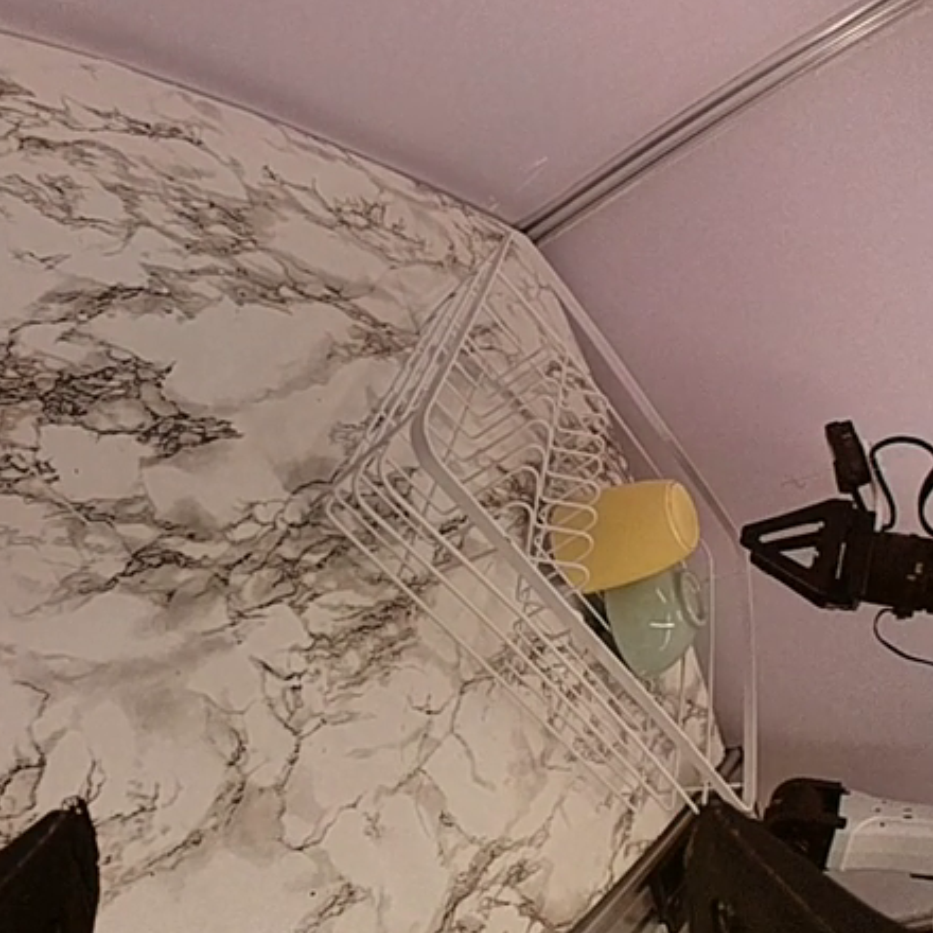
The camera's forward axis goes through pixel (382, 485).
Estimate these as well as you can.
Query: Where is the yellow mug located with respect to the camera? Answer as x, y, z in cm, with axes x right, y down, z forward.
Result: [18.0, 4.3, 53.3]
